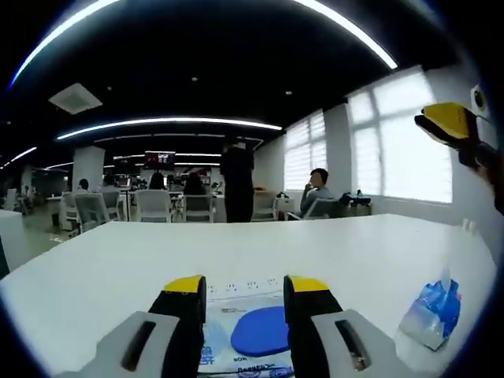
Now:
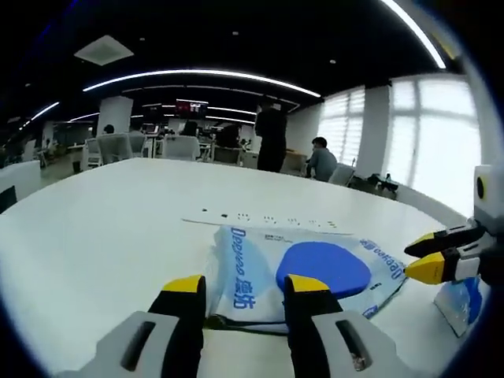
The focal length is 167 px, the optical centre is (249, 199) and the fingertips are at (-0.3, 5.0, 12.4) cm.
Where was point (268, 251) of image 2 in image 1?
[225, 321]
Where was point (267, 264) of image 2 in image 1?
[224, 331]
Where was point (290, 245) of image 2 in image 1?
[242, 315]
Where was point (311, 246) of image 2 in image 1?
[259, 313]
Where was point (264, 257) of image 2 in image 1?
[222, 326]
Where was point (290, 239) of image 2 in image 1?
[243, 309]
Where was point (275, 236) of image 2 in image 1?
[230, 309]
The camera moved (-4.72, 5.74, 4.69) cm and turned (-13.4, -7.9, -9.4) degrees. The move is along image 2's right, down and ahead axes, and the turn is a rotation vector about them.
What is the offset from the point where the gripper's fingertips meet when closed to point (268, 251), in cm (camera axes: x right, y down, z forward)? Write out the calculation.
Same point in image 1: (225, 321)
Lens distortion: too large to triangulate
Depth ≈ 16.3 cm
Right of the camera ≈ 2.0 cm
Down from the camera ≈ 5.3 cm
Offset = (right, down, depth) − fingertips = (2.0, 5.3, 16.3) − (-0.3, 5.0, 12.4) = (2.3, 0.3, 3.9) cm
Between the fingers? no
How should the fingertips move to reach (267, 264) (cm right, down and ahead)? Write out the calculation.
Same point in image 1: (224, 331)
Lens distortion: too large to triangulate
Depth ≈ 14.7 cm
Right of the camera ≈ 1.7 cm
Down from the camera ≈ 6.0 cm
Offset = (right, down, depth) − fingertips = (1.7, 6.0, 14.7) − (-0.3, 5.0, 12.4) = (2.0, 1.0, 2.3) cm
Between the fingers? no
